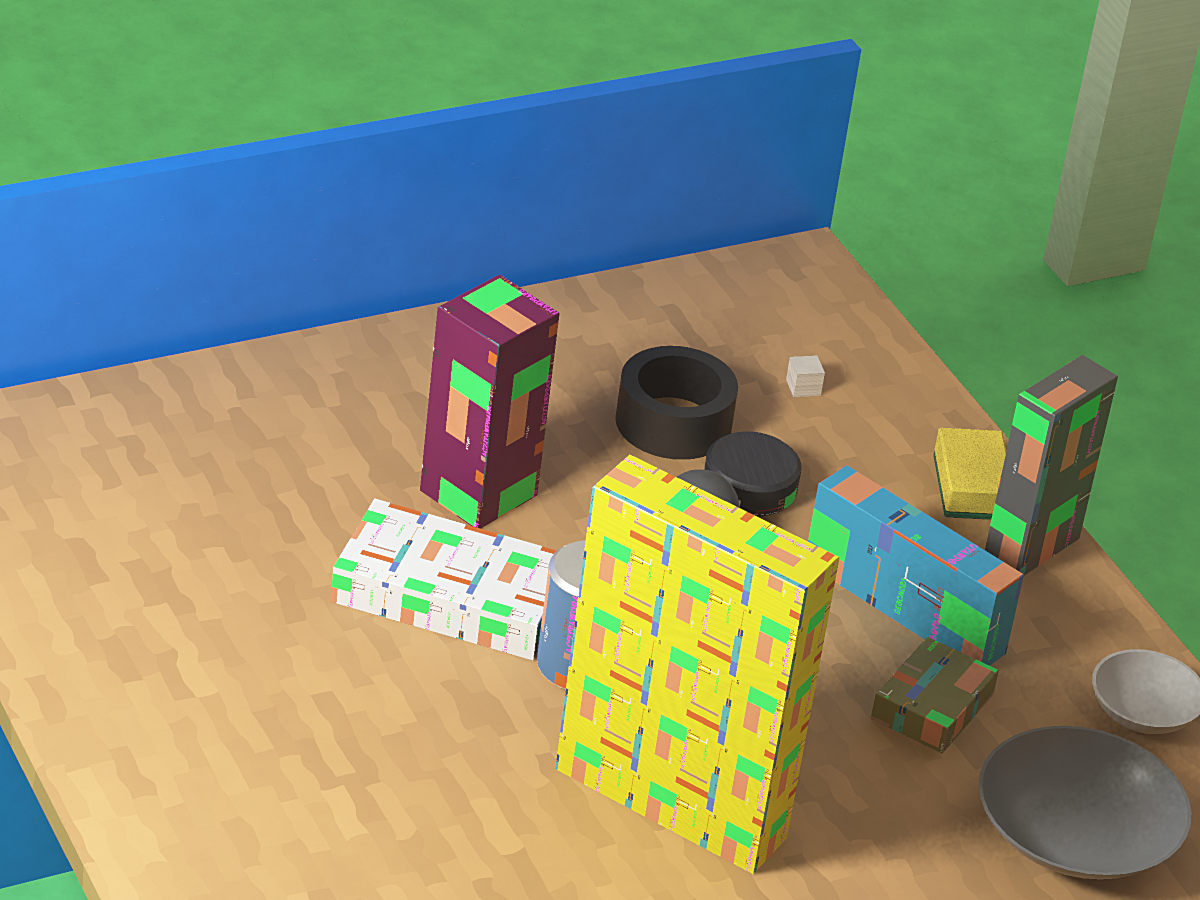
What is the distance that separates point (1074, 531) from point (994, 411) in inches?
48.68

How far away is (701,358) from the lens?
3.430 meters

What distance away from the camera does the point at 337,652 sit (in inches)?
123.48

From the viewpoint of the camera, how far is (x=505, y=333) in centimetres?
317.0

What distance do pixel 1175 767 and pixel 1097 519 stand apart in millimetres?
1310

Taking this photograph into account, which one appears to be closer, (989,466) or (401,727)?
(401,727)

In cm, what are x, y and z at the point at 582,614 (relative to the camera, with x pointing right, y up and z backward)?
(-1.4, -12.8, -294.6)

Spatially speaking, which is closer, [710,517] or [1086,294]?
[710,517]

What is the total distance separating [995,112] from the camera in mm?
5101

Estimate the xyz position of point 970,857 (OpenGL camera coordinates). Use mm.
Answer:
(296, -326, -3023)

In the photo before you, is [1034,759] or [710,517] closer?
[710,517]

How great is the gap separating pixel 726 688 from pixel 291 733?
1.257ft

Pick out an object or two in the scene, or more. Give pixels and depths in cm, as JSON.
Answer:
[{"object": "bowl", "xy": [1147, 691], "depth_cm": 319.9}]

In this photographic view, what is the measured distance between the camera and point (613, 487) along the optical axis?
2.872 meters

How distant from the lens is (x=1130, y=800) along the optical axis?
3081mm

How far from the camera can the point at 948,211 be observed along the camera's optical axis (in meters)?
4.901

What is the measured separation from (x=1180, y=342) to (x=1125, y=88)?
33.7 cm

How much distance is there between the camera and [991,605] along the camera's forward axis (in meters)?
3.154
